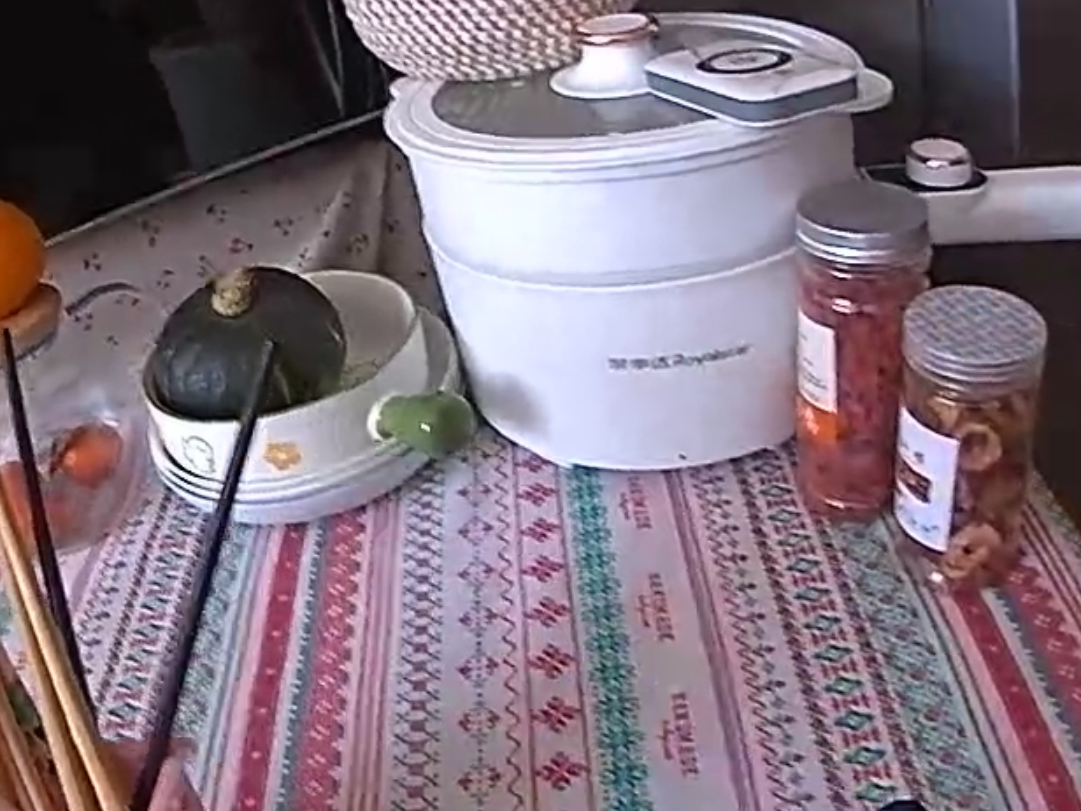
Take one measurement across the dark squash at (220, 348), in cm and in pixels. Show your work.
Real size ≈ 10.2 cm
Endpoints: (148, 364), (342, 321)
Size in the image = √((342 − 148)² + (364 − 321)²) = 199 px
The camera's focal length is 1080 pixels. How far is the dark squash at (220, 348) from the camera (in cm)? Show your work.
Distance = focal length × real size / size in the image = 1080 × 10.2 / 199 = 55.4 cm
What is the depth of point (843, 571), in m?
0.450
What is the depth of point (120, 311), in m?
0.605
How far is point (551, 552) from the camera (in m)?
0.502
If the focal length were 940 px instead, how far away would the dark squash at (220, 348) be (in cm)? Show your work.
Distance = focal length × real size / size in the image = 940 × 10.2 / 199 = 48.2 cm
